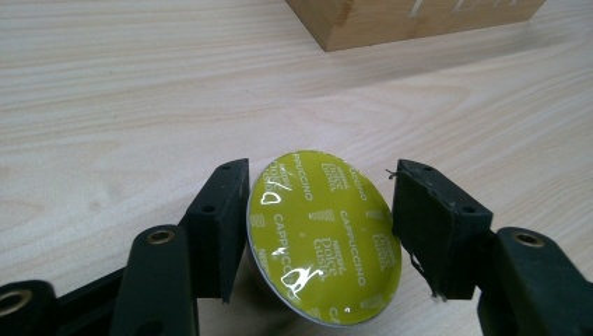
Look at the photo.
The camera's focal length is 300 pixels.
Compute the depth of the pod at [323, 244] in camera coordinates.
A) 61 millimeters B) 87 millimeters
B) 87 millimeters
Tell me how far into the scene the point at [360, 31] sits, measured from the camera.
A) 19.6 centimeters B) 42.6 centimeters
A) 19.6 centimeters
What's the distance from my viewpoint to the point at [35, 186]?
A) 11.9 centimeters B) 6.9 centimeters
A) 11.9 centimeters
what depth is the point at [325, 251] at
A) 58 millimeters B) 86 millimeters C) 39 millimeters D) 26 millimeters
B) 86 millimeters
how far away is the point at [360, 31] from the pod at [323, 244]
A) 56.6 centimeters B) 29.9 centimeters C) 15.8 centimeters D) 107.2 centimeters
C) 15.8 centimeters
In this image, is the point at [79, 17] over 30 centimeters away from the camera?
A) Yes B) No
B) No
